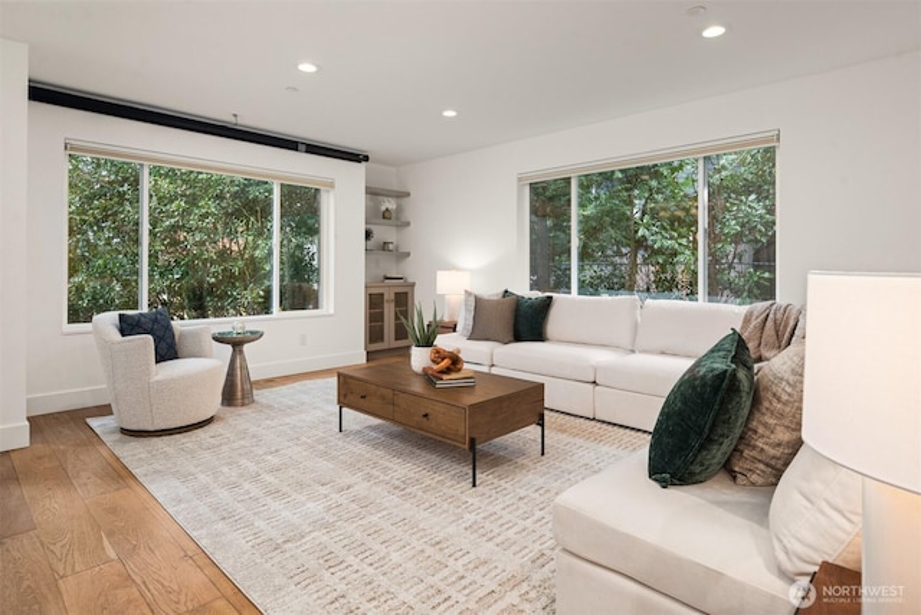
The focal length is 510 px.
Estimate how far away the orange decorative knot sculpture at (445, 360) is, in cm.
309.4
